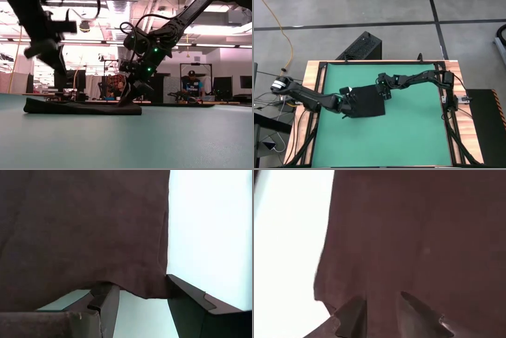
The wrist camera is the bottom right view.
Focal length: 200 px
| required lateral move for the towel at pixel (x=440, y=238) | Right |
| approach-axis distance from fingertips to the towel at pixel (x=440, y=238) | 3.9 inches |
